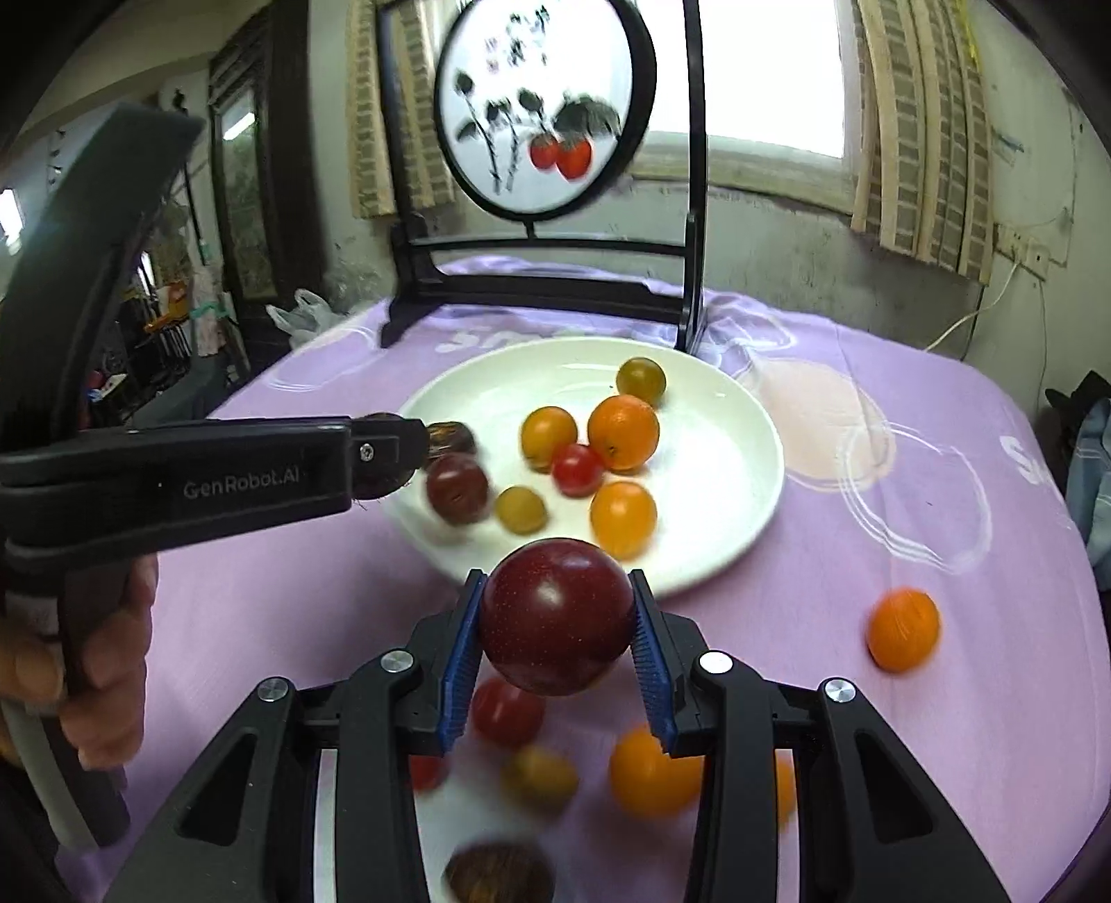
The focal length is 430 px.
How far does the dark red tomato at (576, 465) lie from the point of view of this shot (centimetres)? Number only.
24.5

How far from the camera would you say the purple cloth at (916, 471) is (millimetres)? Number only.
241

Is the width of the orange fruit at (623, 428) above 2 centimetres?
Yes

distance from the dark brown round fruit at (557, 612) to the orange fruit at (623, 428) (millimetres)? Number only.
173

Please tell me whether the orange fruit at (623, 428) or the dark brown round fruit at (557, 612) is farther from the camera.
orange fruit

